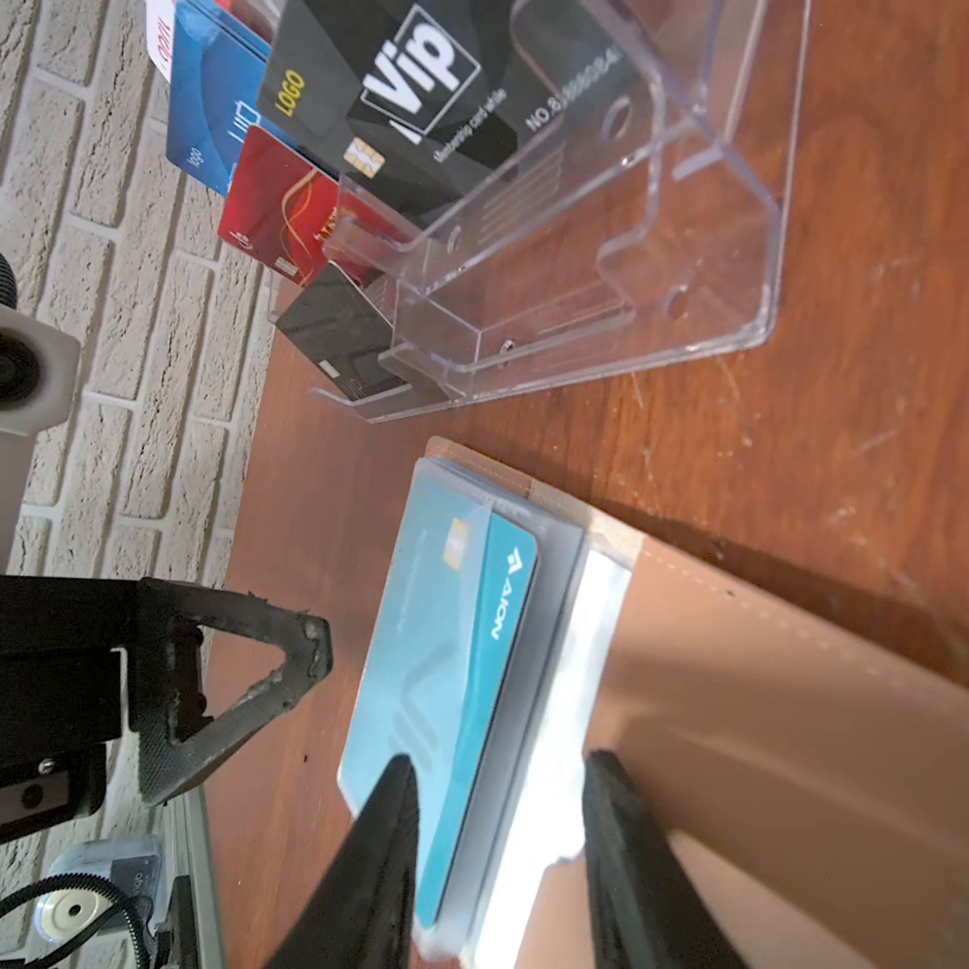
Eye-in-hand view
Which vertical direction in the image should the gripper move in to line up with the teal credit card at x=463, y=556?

up

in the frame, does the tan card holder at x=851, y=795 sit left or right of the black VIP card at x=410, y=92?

right

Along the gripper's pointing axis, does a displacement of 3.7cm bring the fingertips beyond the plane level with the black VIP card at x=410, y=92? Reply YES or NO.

NO

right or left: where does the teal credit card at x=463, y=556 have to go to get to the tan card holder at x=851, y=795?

right

